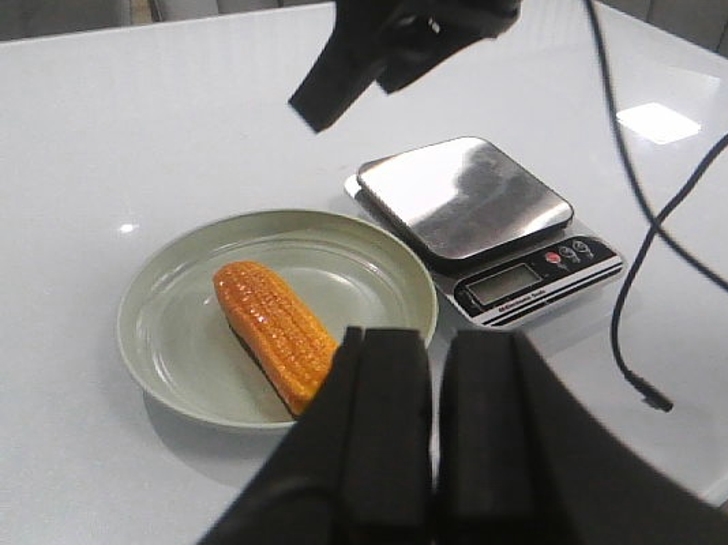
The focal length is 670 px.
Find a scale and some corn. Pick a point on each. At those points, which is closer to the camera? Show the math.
Scale: pixel (501, 244), depth ≈ 48.6 cm
Corn: pixel (292, 346), depth ≈ 37.8 cm
Comparison: 37.8 < 48.6
Closer: corn
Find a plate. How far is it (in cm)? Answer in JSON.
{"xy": [356, 274], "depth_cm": 48.7}
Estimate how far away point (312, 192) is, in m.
0.581
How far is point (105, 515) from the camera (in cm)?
33.9
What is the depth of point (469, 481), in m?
0.079
